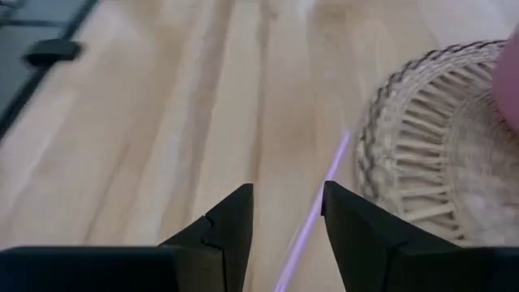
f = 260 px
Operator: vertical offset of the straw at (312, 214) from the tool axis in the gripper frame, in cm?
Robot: 5.7 cm down
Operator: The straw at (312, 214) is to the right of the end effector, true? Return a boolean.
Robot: true
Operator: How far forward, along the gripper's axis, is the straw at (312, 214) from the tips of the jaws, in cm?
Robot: around 6.7 cm
